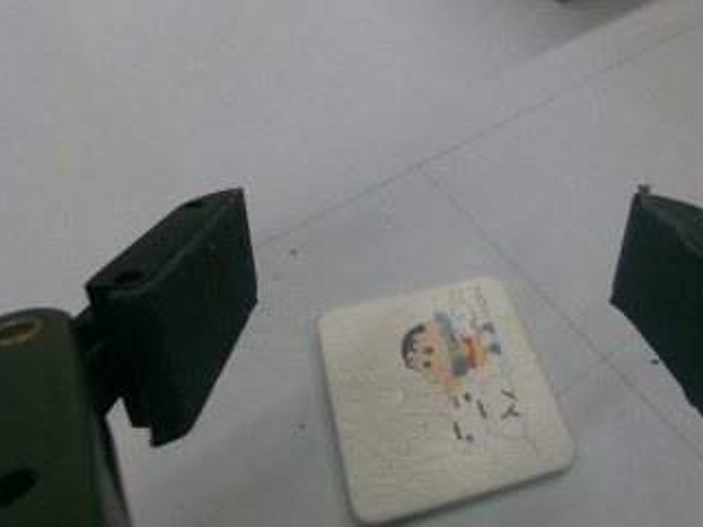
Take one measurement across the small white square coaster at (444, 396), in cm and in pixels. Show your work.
True size ≈ 5.9 cm
Edge pixels: (334, 421), (543, 376)
Apparent size = sqrt((543 - 334)^2 + (421 - 376)^2) = 214 px
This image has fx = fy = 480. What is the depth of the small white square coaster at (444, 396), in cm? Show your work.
Distance = focal length * true size / apparent size = 480 * 5.9 / 214 = 13.2 cm
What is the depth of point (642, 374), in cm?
13.9
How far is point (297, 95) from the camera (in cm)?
20.3
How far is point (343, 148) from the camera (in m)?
0.186
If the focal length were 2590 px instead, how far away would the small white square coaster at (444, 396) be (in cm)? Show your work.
Distance = focal length * true size / apparent size = 2590 * 5.9 / 214 = 71.4 cm
